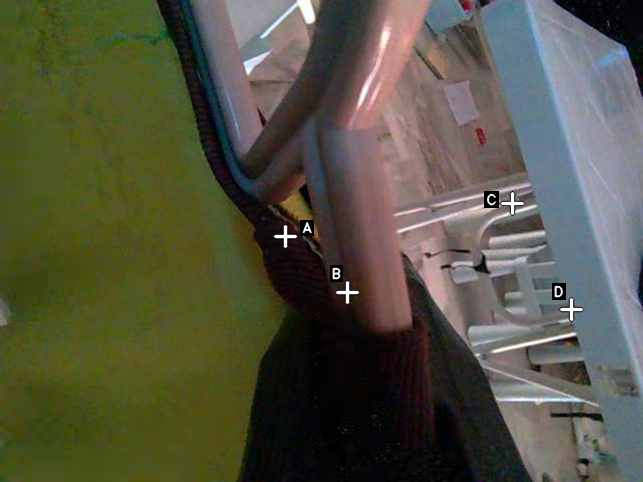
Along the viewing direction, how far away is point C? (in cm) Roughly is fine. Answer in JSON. {"estimate_cm": 83}
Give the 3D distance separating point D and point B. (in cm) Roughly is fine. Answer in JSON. {"estimate_cm": 45}
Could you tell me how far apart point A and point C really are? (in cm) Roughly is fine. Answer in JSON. {"estimate_cm": 87}
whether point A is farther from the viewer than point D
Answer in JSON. {"estimate": false}
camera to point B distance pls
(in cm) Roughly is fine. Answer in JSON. {"estimate_cm": 6}
